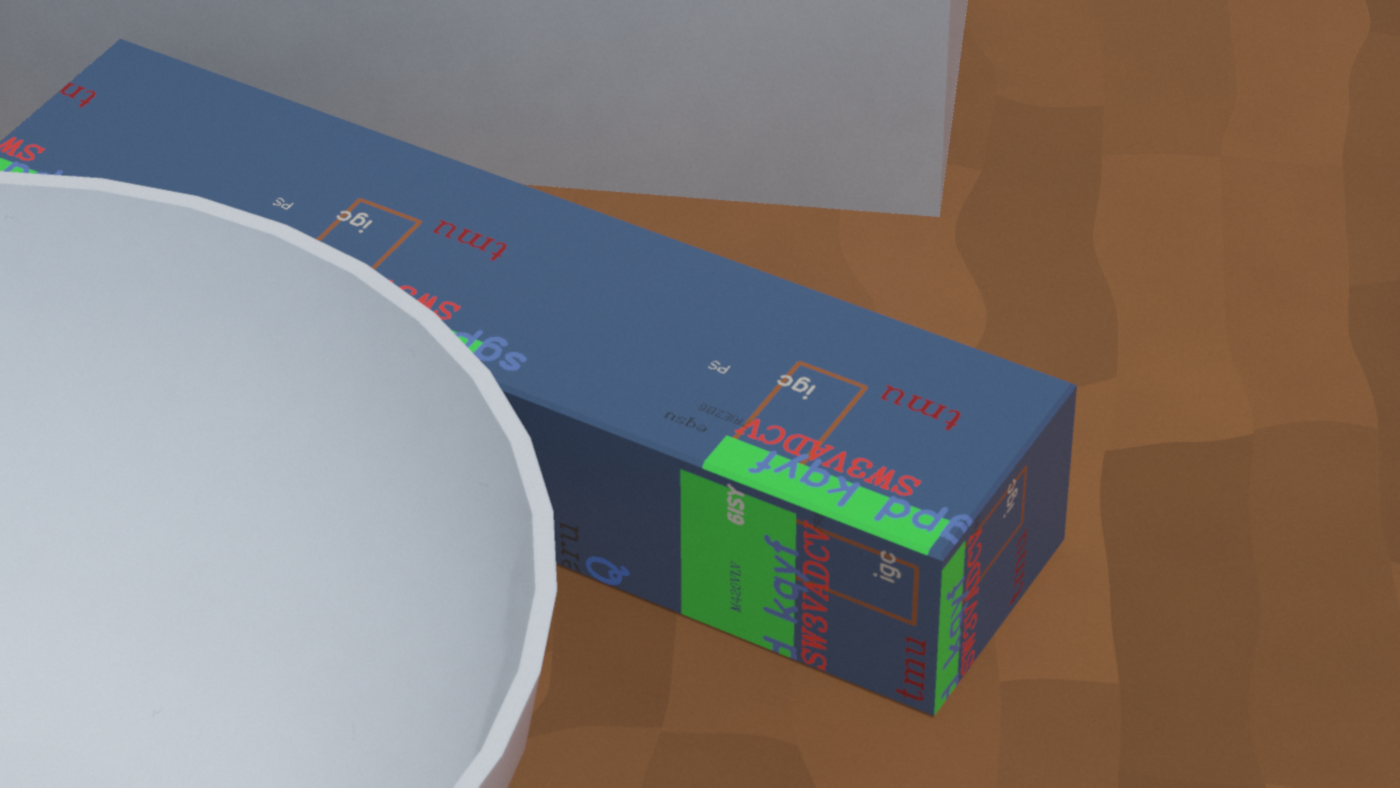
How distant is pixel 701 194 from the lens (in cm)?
74.0

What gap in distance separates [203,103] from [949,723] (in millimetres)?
182

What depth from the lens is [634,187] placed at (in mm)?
741

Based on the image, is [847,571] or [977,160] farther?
[977,160]

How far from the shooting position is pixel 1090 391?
0.698 meters

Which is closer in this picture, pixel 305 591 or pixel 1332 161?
pixel 305 591

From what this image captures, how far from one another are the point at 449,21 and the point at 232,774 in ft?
0.553

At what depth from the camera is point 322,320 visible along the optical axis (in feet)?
2.004

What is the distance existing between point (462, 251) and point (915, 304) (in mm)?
94

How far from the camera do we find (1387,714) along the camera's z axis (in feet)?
2.090

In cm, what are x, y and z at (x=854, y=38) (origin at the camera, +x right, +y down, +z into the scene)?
(2.8, -6.5, 71.1)

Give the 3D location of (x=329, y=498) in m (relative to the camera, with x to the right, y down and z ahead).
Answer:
(-0.059, 0.017, 0.618)

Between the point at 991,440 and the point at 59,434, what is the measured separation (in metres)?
0.153

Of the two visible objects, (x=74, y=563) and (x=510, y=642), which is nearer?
(x=510, y=642)

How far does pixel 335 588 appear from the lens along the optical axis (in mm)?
617

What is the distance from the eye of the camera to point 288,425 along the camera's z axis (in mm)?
622

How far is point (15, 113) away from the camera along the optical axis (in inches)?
29.46

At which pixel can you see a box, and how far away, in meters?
(651, 381), 0.644 meters
